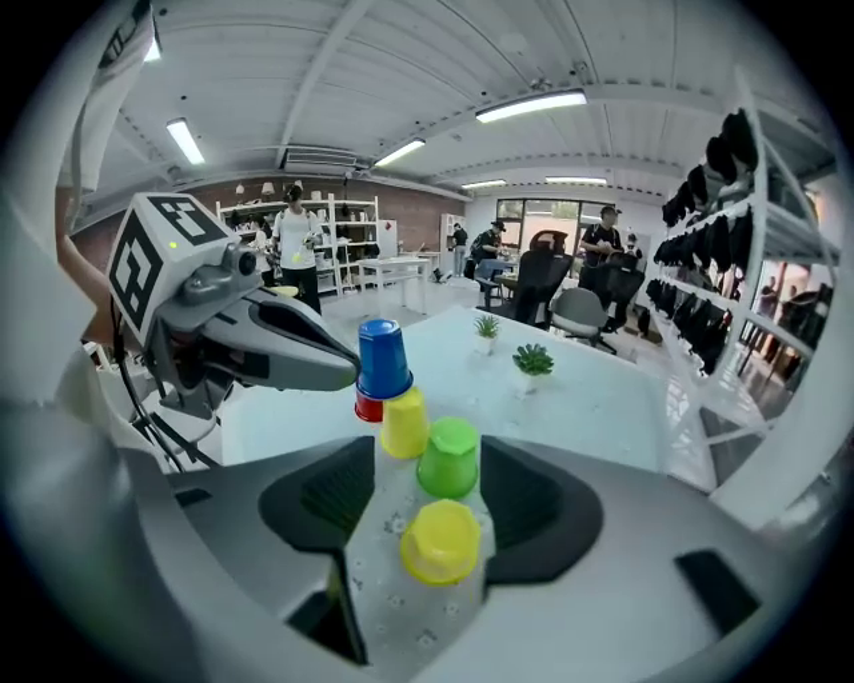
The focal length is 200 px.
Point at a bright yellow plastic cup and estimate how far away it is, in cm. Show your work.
Location: (404, 435)
Edges: (383, 422), (427, 422)
Apparent span = 427 - 383 = 44 px
Physical span ≈ 5.3 cm
Depth = focal length × physical span / apparent span = 200 × 5.3 / 44 = 24.1 cm
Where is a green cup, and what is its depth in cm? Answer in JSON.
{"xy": [449, 460], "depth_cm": 16.9}
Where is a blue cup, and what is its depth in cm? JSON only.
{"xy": [387, 378], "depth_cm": 22.0}
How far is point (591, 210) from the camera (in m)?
3.659
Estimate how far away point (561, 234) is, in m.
1.104
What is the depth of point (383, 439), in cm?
25.2
